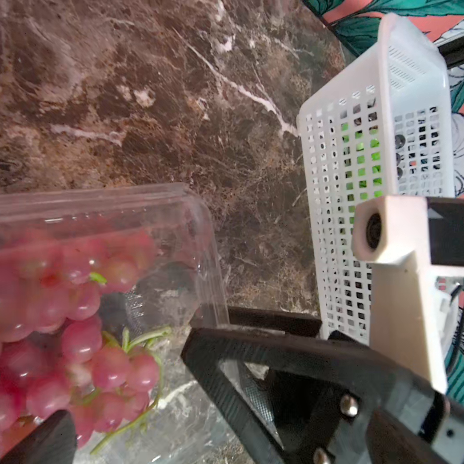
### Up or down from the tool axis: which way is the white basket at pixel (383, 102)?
Up.

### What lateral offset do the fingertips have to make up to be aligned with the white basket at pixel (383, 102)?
13.4 cm right.

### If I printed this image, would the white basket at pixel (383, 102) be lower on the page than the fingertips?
No.

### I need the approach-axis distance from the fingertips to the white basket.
20.4 cm.

